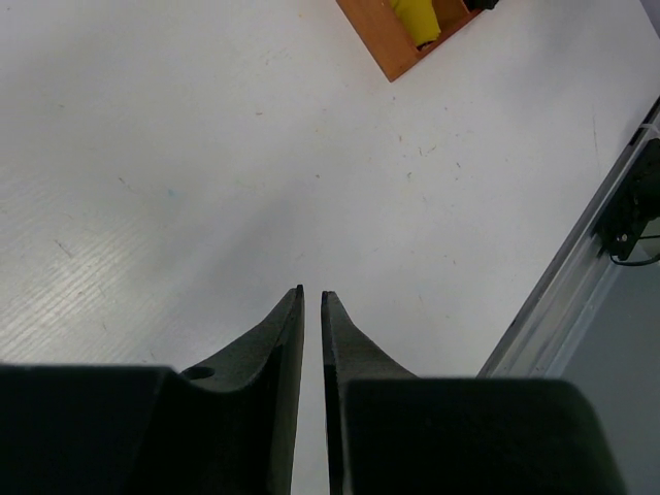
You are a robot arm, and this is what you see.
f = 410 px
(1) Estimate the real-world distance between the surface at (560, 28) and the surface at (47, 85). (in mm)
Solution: 591 millimetres.
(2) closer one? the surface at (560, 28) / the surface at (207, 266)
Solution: The surface at (207, 266).
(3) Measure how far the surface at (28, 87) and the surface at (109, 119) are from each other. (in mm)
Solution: 54 millimetres.
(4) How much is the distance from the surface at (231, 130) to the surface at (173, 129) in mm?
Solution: 47 millimetres.
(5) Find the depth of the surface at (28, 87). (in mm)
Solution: 285 millimetres.
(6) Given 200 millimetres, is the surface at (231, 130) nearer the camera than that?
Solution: No.
